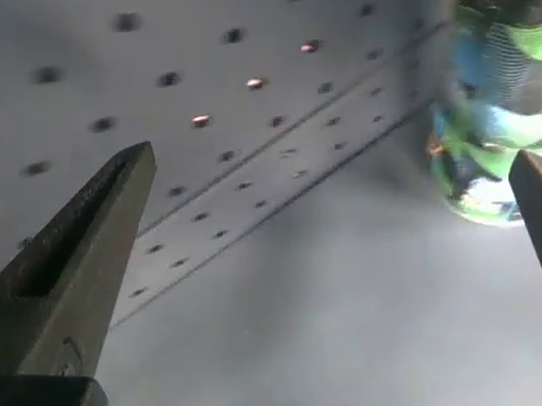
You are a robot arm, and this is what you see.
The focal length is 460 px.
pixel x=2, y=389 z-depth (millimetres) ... 65
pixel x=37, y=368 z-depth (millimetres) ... 73
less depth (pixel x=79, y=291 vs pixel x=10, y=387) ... pixel x=10, y=387
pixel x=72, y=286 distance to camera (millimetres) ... 84
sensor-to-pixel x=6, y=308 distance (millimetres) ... 78
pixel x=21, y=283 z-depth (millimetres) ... 84
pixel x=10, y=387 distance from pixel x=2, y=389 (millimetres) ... 1
